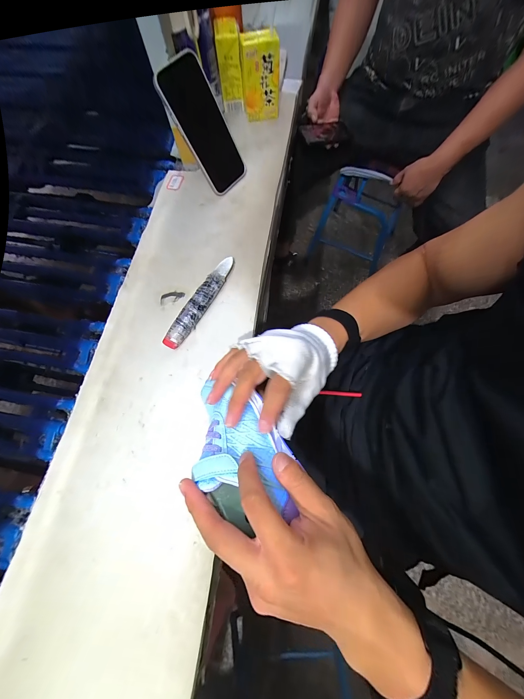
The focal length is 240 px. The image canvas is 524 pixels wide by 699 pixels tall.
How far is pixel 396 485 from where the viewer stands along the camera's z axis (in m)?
0.31

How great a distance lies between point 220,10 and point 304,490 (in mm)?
794

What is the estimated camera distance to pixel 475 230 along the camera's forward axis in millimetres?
294

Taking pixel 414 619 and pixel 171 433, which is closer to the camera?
pixel 414 619

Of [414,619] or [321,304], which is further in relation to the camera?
[321,304]

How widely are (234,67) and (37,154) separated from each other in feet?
1.75

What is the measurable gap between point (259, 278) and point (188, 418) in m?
0.23

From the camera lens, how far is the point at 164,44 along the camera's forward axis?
326mm

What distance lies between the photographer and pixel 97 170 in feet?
2.01

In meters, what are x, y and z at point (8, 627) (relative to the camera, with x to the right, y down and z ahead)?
(-0.271, 0.296, 0.260)

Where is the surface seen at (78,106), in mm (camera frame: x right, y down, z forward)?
(-487, -646, 647)

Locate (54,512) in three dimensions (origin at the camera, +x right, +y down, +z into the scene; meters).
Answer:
(-0.251, 0.197, 0.294)

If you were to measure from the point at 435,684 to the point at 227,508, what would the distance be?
0.18 m

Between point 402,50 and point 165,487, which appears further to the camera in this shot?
point 402,50

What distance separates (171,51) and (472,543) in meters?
0.68

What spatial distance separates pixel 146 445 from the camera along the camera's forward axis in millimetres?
317

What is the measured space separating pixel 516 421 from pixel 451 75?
84.4 centimetres

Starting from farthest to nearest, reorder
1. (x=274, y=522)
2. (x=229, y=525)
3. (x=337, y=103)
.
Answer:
(x=337, y=103), (x=229, y=525), (x=274, y=522)

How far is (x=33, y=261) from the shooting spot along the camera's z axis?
1.650ft

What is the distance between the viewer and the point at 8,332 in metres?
0.45

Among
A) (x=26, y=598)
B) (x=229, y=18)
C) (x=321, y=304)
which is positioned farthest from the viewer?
(x=321, y=304)

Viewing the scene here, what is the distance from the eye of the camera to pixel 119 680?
0.24 meters

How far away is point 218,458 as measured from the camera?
0.23 meters
